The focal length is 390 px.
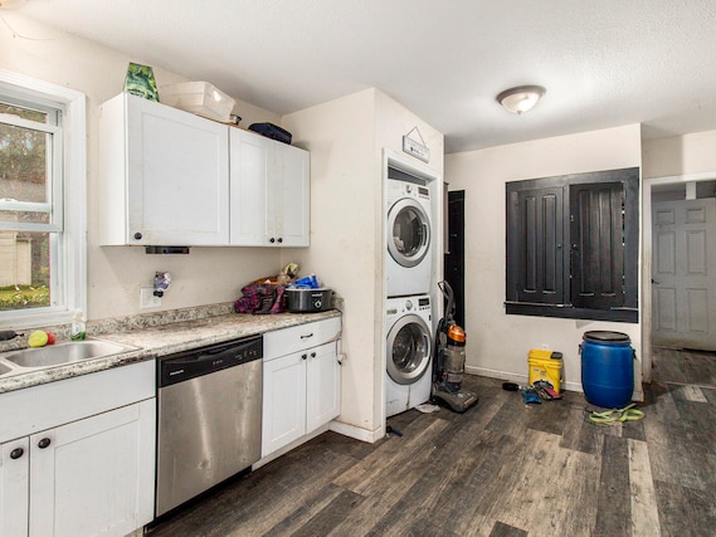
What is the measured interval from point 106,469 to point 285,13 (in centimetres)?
222

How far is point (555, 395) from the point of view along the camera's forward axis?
3.59 meters

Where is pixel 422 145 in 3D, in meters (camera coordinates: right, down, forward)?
(0.55, -1.05, 3.35)

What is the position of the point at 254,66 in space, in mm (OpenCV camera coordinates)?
(-646, -1268, 2446)

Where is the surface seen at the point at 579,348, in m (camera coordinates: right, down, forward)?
(2.09, 0.76, 3.73)

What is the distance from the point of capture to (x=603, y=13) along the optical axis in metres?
1.94

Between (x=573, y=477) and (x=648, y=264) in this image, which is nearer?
(x=573, y=477)

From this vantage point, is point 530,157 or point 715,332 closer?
point 530,157

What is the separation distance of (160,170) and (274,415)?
5.11 ft

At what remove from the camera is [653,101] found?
9.87 ft

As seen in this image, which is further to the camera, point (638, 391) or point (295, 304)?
point (638, 391)

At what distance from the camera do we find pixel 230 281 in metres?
2.90

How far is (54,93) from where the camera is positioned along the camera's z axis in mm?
1997

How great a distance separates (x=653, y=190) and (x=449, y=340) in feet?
14.6

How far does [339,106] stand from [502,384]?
10.1 feet

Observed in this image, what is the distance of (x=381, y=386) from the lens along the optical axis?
9.42 feet

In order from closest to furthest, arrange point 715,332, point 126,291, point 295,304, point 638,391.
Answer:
point 126,291, point 295,304, point 638,391, point 715,332

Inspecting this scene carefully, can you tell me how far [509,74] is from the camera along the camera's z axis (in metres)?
2.59

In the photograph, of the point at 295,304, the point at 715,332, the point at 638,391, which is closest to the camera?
the point at 295,304

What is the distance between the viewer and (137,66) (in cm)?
207

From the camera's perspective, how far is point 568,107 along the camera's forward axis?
3134 millimetres

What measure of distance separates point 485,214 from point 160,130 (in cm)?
330

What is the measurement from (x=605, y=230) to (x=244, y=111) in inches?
131
